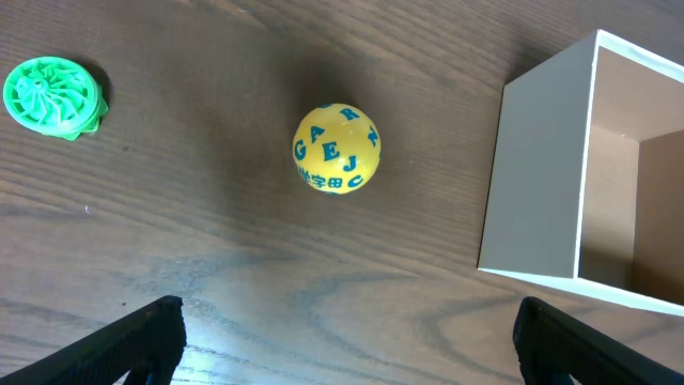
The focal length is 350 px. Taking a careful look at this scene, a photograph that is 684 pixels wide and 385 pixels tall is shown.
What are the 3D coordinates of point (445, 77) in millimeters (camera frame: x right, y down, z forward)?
(97, -112, 334)

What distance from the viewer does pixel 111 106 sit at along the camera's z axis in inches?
10.06

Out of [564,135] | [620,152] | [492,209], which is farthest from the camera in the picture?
[620,152]

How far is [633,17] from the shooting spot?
414 millimetres

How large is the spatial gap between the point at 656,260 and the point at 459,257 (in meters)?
0.208

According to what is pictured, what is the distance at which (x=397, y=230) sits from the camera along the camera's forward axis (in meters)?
0.302

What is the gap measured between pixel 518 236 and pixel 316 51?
231 mm

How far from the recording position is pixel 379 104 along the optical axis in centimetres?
31.3

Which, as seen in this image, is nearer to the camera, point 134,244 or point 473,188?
point 134,244

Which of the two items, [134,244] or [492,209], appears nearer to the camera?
[134,244]

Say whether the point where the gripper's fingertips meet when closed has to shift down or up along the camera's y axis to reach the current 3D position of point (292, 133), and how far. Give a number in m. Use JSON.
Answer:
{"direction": "up", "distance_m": 0.083}

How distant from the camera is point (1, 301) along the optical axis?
224 millimetres

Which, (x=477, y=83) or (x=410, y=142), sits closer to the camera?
(x=410, y=142)

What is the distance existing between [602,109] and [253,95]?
1.090 feet

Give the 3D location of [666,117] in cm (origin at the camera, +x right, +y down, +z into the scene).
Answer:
(31.1, -7.3, 33.2)

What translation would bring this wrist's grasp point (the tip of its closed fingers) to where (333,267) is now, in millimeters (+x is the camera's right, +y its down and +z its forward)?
(-7, 27, 188)

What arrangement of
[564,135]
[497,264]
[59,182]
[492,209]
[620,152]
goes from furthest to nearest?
[620,152] → [492,209] → [497,264] → [564,135] → [59,182]

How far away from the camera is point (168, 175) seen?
0.852 ft

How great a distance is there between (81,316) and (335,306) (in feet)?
0.583

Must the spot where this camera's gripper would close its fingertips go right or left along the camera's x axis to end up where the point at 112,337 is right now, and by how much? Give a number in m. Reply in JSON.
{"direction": "left", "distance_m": 0.046}

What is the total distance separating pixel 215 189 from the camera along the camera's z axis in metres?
0.267

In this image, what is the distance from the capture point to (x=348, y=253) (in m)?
0.288

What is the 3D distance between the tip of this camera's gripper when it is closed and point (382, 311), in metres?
0.207

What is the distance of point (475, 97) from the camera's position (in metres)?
0.341

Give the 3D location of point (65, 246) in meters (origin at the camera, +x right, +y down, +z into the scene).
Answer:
(-0.192, 0.037, 0.237)

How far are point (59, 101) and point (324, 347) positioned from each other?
0.254 metres

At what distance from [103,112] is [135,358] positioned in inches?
9.32
